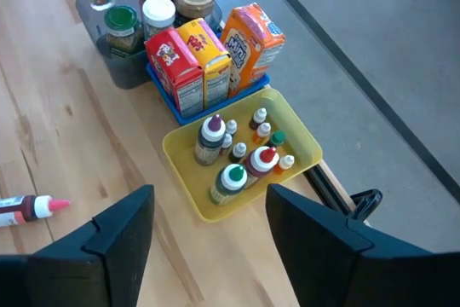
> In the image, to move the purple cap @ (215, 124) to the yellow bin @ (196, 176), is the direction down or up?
Down.
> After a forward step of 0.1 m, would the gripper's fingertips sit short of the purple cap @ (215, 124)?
Yes.
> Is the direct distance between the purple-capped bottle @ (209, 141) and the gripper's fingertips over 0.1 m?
Yes.
